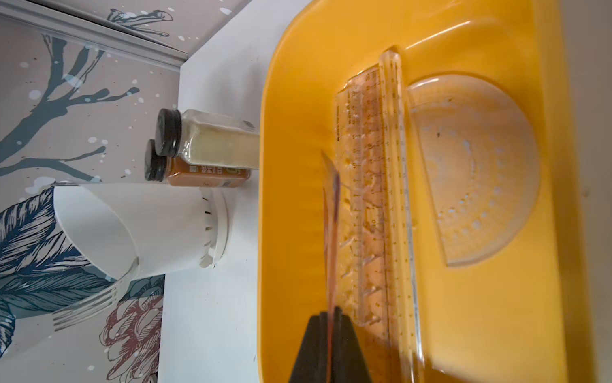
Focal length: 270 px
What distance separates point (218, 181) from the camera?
Approximately 33.6 cm
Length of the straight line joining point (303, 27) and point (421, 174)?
Approximately 11.1 cm
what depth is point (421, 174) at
Approximately 16.4 cm
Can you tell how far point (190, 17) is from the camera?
Approximately 50.0 cm
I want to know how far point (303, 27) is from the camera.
Approximately 16.1 cm
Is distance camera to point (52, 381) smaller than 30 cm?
No
